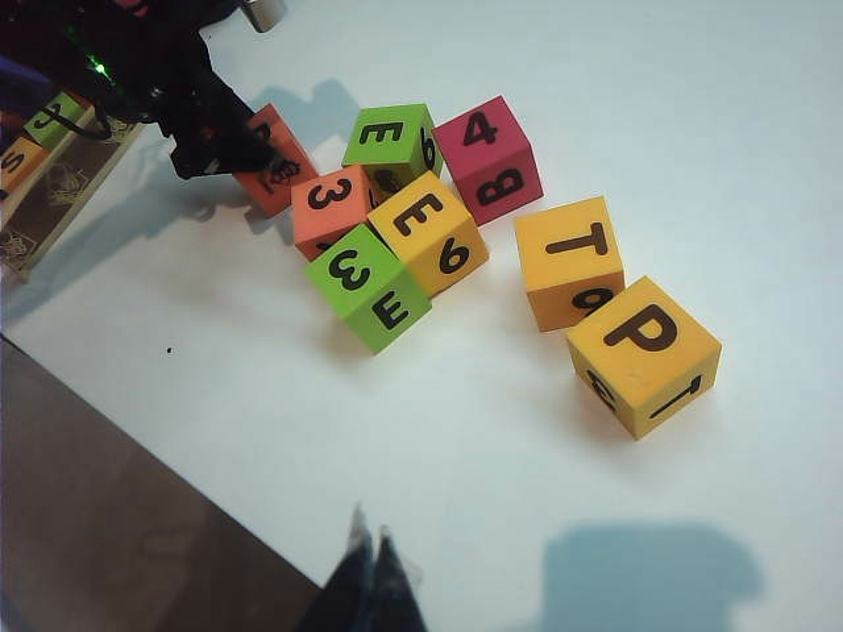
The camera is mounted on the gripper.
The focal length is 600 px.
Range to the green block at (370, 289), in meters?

0.350 m

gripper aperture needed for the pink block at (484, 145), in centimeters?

5.0 cm

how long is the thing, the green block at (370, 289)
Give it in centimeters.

7.0 cm

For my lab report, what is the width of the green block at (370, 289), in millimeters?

47 mm

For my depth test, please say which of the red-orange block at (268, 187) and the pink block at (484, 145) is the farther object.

the red-orange block

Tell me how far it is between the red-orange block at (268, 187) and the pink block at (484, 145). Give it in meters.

0.177 m

